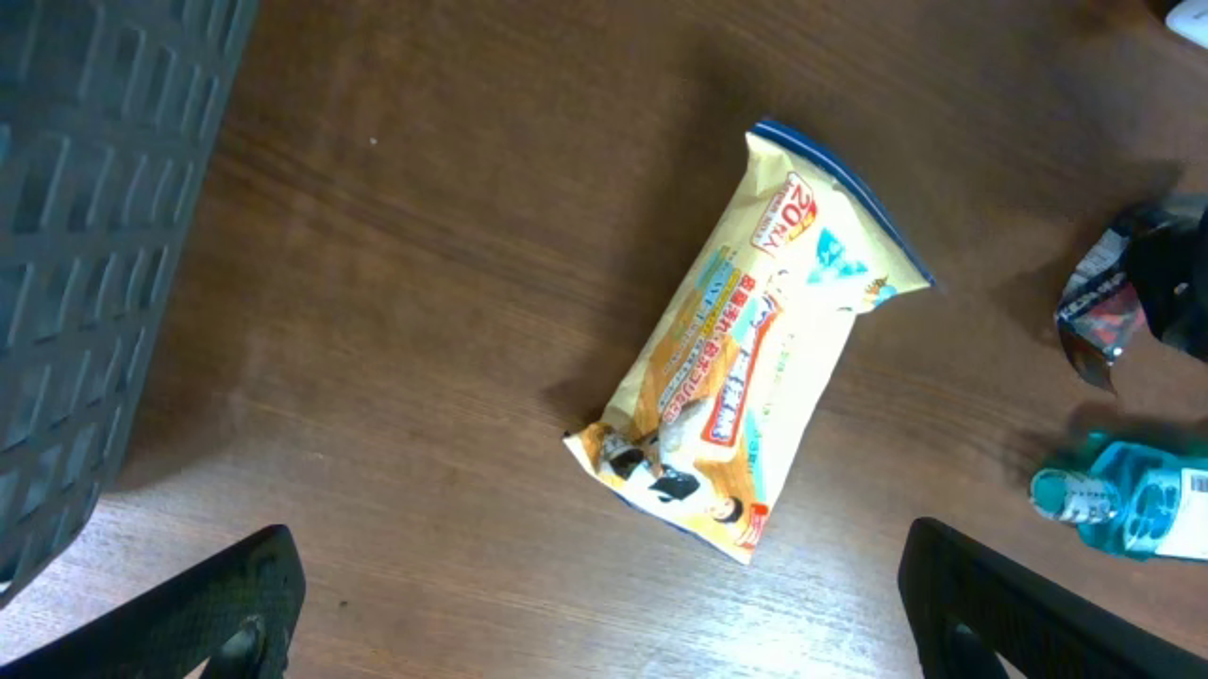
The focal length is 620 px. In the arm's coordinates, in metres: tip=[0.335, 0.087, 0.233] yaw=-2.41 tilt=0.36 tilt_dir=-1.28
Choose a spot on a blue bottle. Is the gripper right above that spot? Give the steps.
Blue bottle: pixel (1135, 500)
Spot straight below the gripper: (535, 342)
Error right in the picture ≈ 0.359 m
Error up in the picture ≈ -0.097 m
Picture right, in the arm's axes = (cos(yaw), sin(yaw)) = (cos(-2.41), sin(-2.41)) = (-0.744, -0.668)
Picture up, in the arm's axes = (-sin(yaw), cos(yaw)) = (0.668, -0.744)
Move = error right × picture right + error up × picture up = 0.359 × (-0.744, -0.668) + (-0.097) × (0.668, -0.744) = (-0.332, -0.168) m
New position = tip + move = (0.335, 0.087) + (-0.332, -0.168) = (0.003, -0.081) m
Distance to move = √((-0.332)² + (-0.168)²) = 0.372 m
Lined up (within 0.02 m)? 0.372 ≥ 0.02, so no
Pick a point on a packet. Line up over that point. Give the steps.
Packet: pixel (693, 436)
Spot straight below the gripper: (535, 342)
Error right in the picture ≈ 0.073 m
Error up in the picture ≈ -0.039 m
Picture right, in the arm's axes = (cos(yaw), sin(yaw)) = (cos(-2.41), sin(-2.41)) = (-0.744, -0.668)
Picture up, in the arm's axes = (-sin(yaw), cos(yaw)) = (0.668, -0.744)
Move = error right × picture right + error up × picture up = 0.073 × (-0.744, -0.668) + (-0.039) × (0.668, -0.744) = (-0.080, -0.020) m
New position = tip + move = (0.335, 0.087) + (-0.080, -0.020) = (0.255, 0.067) m
Distance to move = √((-0.080)² + (-0.020)²) = 0.082 m
Lined up already (within 0.02 m)? 0.082 ≥ 0.02, so no
